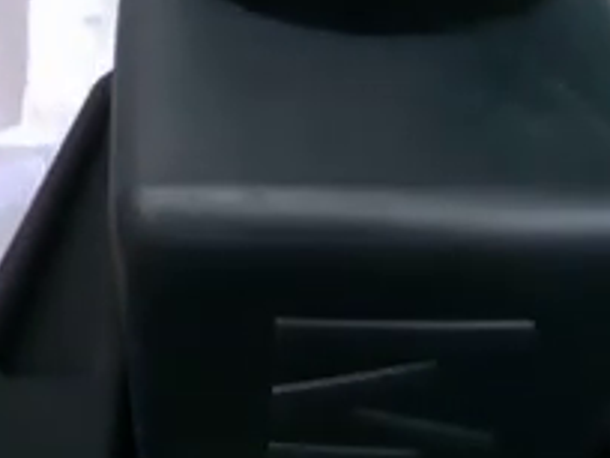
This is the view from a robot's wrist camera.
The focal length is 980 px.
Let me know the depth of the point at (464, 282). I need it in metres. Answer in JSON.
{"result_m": 0.061}
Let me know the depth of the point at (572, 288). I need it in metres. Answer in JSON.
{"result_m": 0.062}
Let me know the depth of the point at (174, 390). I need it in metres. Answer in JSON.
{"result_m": 0.068}
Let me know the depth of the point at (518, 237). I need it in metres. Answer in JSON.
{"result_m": 0.060}
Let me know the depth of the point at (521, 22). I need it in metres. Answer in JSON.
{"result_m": 0.068}
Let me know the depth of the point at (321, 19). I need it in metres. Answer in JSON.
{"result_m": 0.065}
